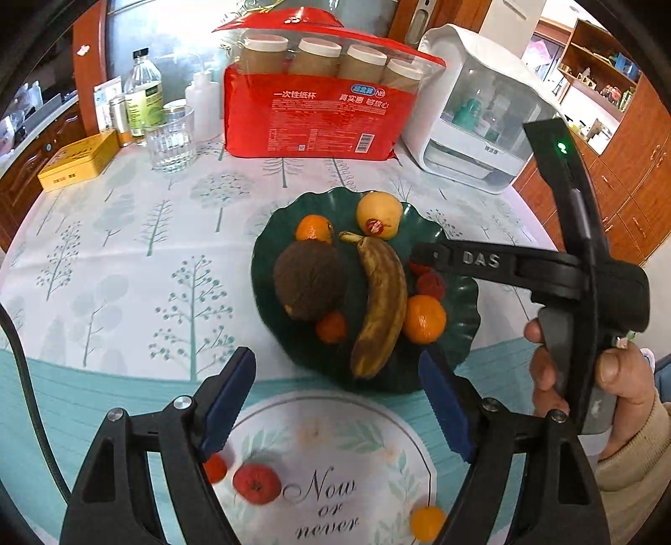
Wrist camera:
Would you mind estimating how wide the brown rough round fruit seen at (306, 281) is?
Options: 57 millimetres | 83 millimetres | 39 millimetres
Answer:
57 millimetres
checking depth order, the round placemat seen at (327, 440) or the white appliance seen at (474, 125) nearer the camera?
Options: the round placemat | the white appliance
Answer:
the round placemat
Depth to the large yellow citrus seen at (378, 215), please.
Options: 267 millimetres | 145 millimetres | 492 millimetres | 79 millimetres
Answer:
267 millimetres
distance from camera to the brown rough round fruit seen at (306, 281)?
Options: 98 millimetres | 191 millimetres
Answer:
191 millimetres
What's the as-the-crow-flies distance from the browned banana seen at (384, 297) to the round placemat seen at (327, 440)?
Options: 128 millimetres | 188 millimetres
Answer:
128 millimetres
which is nearer, the red fruit seen at (257, 483) or the dark green scalloped plate seen at (262, 293)
Options: the red fruit | the dark green scalloped plate
Answer:
the red fruit
